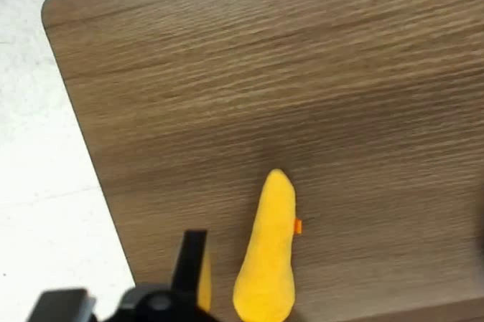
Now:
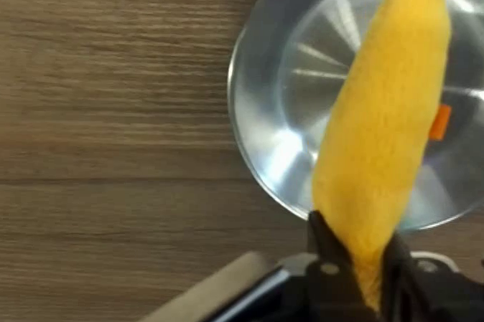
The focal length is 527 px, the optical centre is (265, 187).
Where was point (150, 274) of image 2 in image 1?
out of view
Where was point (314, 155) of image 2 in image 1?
out of view
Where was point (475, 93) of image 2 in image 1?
out of view
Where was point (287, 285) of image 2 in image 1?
on the gripper
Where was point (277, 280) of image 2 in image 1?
on the gripper
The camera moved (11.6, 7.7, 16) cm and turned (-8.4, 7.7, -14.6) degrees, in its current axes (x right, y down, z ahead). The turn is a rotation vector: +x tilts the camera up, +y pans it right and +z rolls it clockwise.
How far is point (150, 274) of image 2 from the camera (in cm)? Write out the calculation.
In image 1: out of view, so can't triangulate
Depth ≈ 29.8 cm
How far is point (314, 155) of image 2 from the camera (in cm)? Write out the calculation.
In image 1: out of view, so can't triangulate
Depth ≈ 24.8 cm
